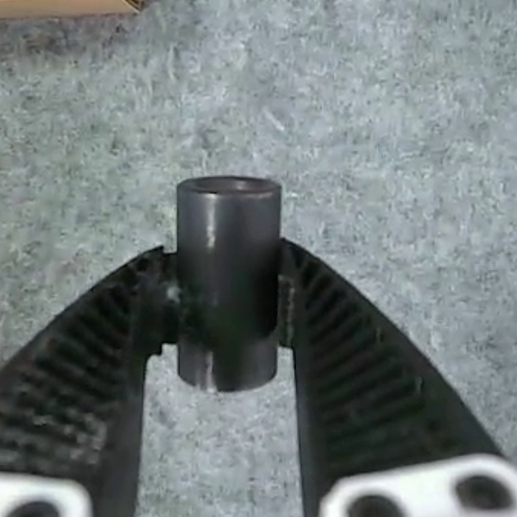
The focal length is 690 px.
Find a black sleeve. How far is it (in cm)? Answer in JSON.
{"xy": [226, 220], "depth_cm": 12.2}
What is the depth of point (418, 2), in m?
0.250
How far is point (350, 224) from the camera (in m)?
0.261
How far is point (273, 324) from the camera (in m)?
0.129
